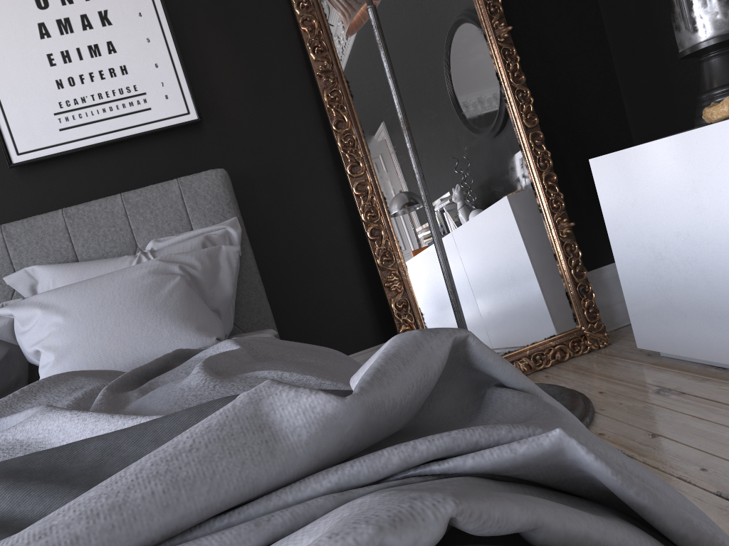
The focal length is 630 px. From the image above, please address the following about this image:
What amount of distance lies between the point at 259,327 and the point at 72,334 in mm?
870

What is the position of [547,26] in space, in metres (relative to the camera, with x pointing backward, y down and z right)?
(-3.17, -1.30, 0.92)

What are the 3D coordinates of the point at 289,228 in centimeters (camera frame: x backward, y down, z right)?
(-288, -26, -34)

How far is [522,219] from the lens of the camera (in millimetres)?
2992

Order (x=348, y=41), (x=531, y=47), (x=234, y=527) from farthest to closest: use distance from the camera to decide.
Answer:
(x=531, y=47) > (x=348, y=41) > (x=234, y=527)

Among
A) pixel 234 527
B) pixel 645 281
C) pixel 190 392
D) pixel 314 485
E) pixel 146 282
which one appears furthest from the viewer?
pixel 645 281

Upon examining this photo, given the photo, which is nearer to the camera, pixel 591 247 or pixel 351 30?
pixel 351 30

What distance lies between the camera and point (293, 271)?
2885mm

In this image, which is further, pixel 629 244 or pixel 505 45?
pixel 505 45

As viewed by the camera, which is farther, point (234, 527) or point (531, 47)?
point (531, 47)

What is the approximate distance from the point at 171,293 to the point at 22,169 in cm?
105

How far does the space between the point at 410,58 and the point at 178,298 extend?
5.25ft

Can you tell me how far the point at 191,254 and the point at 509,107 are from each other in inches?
66.0

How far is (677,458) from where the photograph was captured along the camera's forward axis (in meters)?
1.81

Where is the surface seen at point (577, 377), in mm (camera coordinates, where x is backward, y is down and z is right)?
(-2724, 396, 920)

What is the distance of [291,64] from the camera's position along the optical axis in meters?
2.86

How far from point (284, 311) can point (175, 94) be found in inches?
41.3

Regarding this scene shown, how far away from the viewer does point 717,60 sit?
241 centimetres

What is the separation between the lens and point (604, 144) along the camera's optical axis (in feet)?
10.7

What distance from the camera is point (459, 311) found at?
236cm

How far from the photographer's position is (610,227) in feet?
8.68

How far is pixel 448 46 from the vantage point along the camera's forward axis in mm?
2961

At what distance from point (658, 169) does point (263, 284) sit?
5.50 ft
